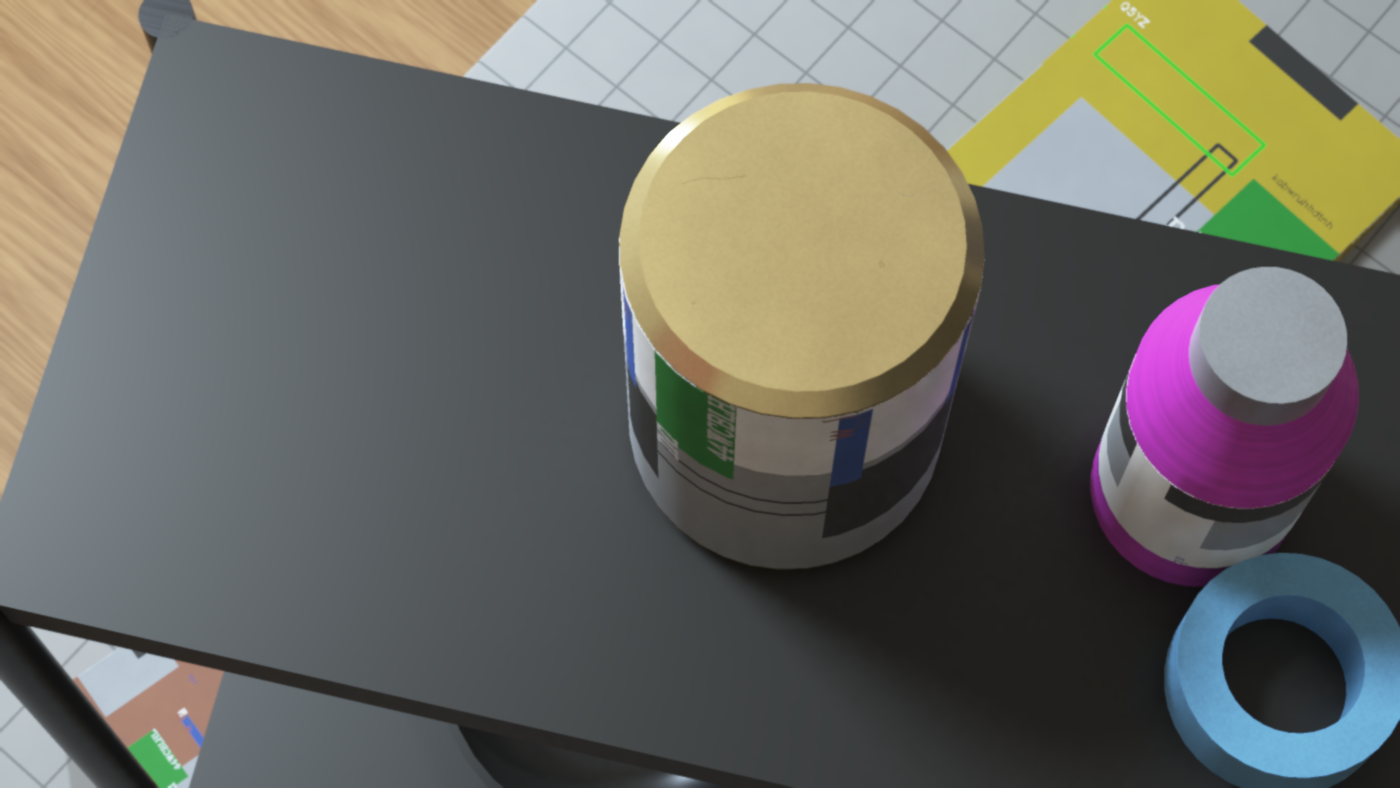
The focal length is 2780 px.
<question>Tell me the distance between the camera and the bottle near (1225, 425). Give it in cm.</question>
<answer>57.6 cm.</answer>
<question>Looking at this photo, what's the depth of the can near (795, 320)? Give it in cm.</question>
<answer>55.4 cm.</answer>
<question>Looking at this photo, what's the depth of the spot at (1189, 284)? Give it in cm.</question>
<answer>67.6 cm.</answer>
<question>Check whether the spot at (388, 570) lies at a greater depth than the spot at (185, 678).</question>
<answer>No.</answer>
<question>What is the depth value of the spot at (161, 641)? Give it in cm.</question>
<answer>64.4 cm.</answer>
